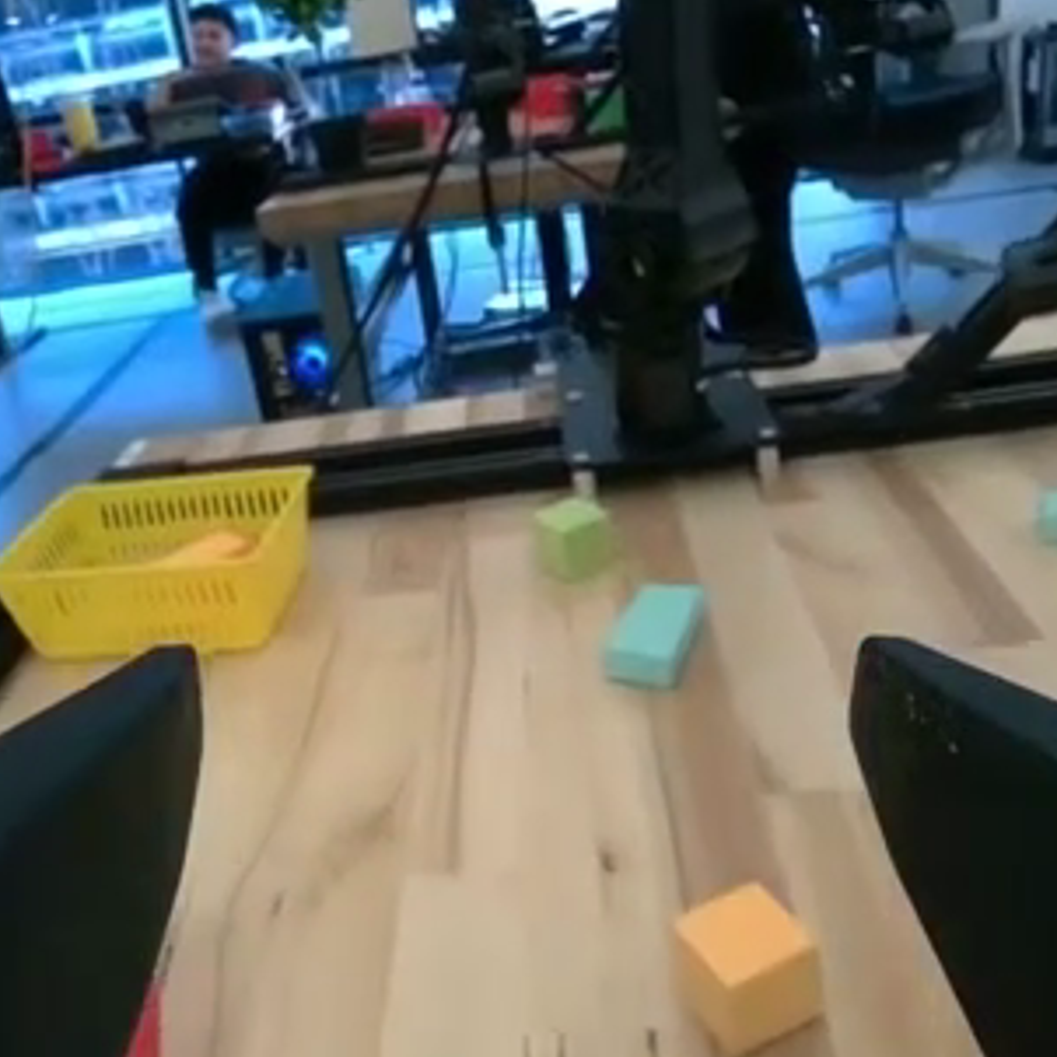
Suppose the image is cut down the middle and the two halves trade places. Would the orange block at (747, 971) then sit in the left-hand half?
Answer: yes
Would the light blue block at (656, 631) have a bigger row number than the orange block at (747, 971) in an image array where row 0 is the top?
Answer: no
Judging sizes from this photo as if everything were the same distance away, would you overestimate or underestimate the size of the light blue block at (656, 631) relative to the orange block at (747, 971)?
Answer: underestimate
